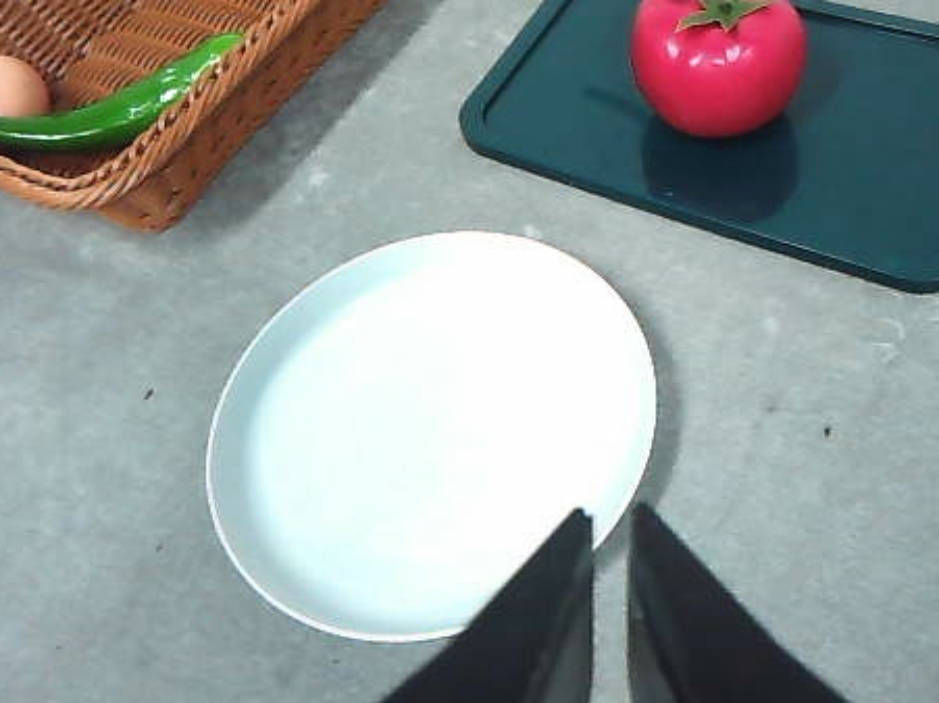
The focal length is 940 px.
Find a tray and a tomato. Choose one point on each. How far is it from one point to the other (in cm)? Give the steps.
Tray: at (902, 194), depth ≈ 43.5 cm
Tomato: at (717, 50), depth ≈ 42.3 cm
Difference across the image ≈ 10.8 cm
Depth difference = 43.5 - 42.3 = 1.2 cm
Total distance = √(difference across the image² + depth difference²) = √(10.8² + 1.2²) = 10.9 cm
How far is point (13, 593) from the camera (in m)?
0.376
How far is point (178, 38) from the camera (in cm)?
55.0
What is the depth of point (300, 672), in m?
0.346
